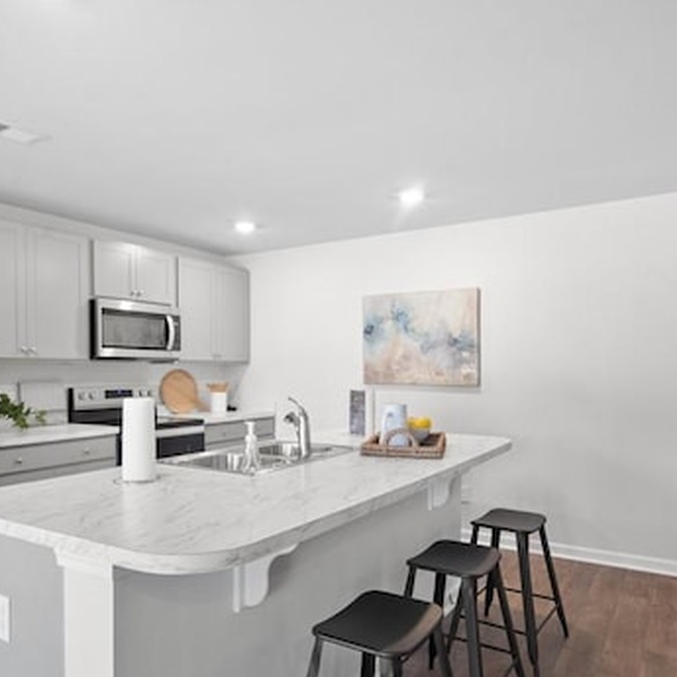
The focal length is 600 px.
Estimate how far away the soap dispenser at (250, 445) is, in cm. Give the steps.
Edge pixels: (251, 420), (251, 471)
True size ~ 20.3 cm
Size in the image = 471 - 420 = 51 px
Depth = focal length * true size / size in the image = 600 * 20.3 / 51 = 238.8 cm
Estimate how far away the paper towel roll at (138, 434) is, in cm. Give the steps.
Edge pixels: (138, 396), (138, 483)
True size ~ 27.9 cm
Size in the image = 483 - 396 = 87 px
Depth = focal length * true size / size in the image = 600 * 27.9 / 87 = 192.4 cm
